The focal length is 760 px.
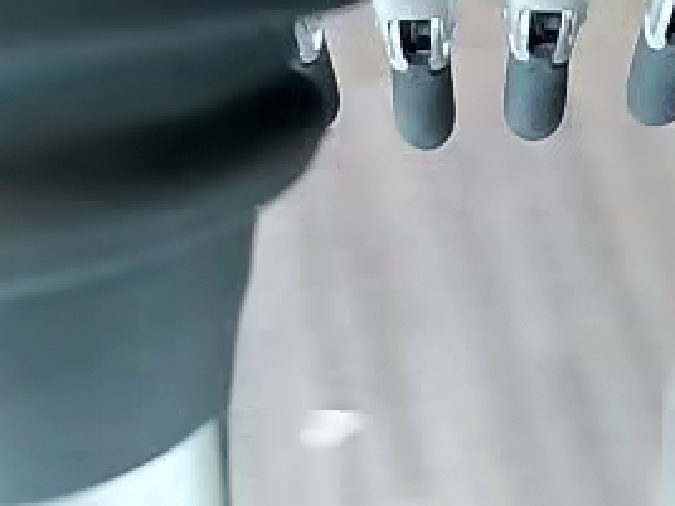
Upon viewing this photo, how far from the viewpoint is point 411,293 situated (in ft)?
2.506

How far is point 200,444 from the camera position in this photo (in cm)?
6.8

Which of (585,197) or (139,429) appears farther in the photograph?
(585,197)

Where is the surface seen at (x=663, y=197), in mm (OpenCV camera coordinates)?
(280, -46, 621)

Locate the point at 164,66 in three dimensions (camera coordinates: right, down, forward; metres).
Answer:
(-0.012, -0.013, 0.056)

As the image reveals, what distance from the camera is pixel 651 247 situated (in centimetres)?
62.3

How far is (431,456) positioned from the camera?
2.403 ft

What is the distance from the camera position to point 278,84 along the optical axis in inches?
2.45

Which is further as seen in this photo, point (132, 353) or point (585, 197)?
point (585, 197)

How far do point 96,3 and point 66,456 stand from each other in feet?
0.108

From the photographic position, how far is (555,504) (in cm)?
65.3

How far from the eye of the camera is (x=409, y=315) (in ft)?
2.503

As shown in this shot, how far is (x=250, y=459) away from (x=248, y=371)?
0.304 feet

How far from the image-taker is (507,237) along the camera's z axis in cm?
70.6

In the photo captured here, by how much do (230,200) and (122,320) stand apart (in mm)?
12

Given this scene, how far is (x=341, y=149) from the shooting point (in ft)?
2.753

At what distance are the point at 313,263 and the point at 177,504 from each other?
77.8 cm

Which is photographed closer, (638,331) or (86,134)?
(86,134)

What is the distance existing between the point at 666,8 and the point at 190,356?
0.389 feet

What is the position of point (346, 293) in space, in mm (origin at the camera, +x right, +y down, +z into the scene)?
(11, 42, 814)
